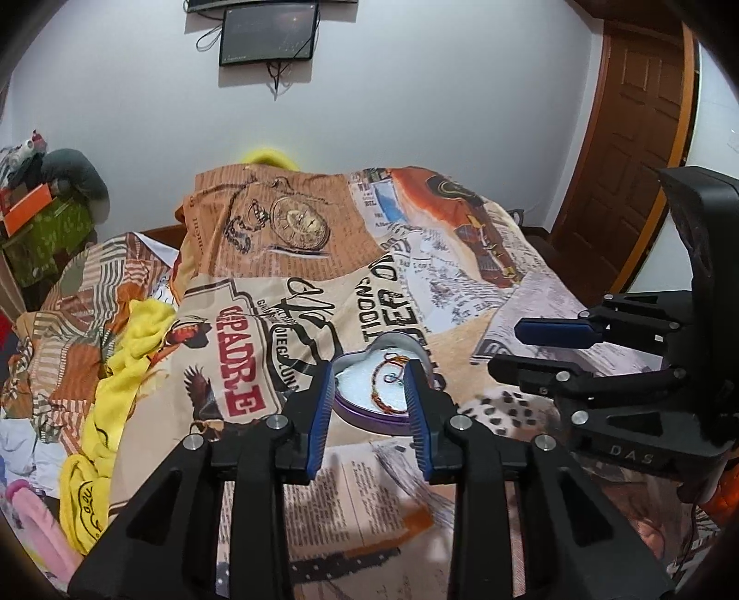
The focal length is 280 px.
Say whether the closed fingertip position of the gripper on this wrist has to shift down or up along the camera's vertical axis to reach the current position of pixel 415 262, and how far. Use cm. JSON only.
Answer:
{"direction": "up", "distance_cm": 8.8}

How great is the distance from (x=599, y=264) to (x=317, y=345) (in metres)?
2.022

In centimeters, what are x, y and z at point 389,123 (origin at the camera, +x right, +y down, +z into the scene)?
(9.1, -85.0, 119.8)

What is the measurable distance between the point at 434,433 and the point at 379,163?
1.454 m

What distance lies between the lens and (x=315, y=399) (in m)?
0.090

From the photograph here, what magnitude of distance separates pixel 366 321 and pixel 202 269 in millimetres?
287

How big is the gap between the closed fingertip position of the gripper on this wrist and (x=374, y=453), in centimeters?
13.5

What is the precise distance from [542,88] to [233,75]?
1.739 metres

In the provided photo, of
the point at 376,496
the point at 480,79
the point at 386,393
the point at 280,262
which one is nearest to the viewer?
the point at 376,496

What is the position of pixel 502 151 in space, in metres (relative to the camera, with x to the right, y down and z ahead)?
(0.813, -0.895, 1.443)

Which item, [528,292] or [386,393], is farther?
[528,292]

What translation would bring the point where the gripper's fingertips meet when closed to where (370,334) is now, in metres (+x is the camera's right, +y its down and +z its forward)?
(0.000, 0.007, 0.186)

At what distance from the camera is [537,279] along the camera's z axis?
17.21 inches

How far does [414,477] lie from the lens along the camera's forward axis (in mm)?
201

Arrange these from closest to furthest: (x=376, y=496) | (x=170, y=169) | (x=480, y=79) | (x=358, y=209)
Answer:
(x=376, y=496) → (x=358, y=209) → (x=170, y=169) → (x=480, y=79)

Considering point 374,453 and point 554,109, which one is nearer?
point 374,453

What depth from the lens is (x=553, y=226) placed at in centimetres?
186.7

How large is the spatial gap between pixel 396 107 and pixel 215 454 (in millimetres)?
1459

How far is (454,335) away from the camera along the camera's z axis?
318 mm

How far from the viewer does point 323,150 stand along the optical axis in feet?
3.978

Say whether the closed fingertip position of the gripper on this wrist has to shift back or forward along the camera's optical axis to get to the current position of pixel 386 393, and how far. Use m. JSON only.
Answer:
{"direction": "forward", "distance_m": 0.115}

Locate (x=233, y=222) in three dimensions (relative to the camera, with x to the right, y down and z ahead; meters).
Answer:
(-0.241, -0.131, 0.447)

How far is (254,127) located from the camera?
1033 mm

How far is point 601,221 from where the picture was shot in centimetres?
140.4

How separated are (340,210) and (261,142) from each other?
2.672 ft

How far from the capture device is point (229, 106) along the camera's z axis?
0.925 metres

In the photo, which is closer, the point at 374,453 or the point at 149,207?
the point at 374,453
